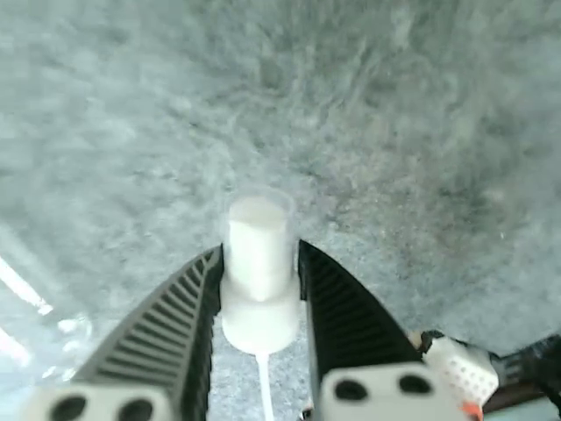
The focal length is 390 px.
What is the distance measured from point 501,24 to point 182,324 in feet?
0.51

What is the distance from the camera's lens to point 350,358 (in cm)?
8.7

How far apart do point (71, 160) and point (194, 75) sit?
0.06 meters

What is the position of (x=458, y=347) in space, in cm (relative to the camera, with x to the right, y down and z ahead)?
(10.9, 8.2, 24.1)

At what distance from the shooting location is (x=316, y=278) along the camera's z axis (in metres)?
0.12

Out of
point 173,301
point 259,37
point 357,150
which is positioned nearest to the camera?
point 173,301

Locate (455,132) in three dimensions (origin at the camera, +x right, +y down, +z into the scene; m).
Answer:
(0.076, -0.035, 0.172)

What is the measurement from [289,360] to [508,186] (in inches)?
6.02

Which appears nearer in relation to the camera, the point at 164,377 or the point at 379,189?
the point at 164,377

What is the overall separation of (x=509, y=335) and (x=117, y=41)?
0.26 meters

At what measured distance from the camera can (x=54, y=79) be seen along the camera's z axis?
0.490ft

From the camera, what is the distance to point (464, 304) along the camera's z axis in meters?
0.23

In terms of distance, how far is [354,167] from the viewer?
17.6 centimetres

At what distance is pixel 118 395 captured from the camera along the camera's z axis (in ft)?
0.24

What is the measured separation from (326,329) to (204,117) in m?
0.10

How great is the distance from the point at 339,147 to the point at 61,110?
0.371 ft

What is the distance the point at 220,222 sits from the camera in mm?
186

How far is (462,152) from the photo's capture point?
0.580ft

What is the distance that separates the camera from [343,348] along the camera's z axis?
90 mm

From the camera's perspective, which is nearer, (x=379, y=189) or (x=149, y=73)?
(x=149, y=73)

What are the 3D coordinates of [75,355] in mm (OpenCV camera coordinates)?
(-114, 80, 222)

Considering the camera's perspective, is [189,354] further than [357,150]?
No

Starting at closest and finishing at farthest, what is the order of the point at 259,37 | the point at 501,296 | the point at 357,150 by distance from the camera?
the point at 259,37 < the point at 357,150 < the point at 501,296
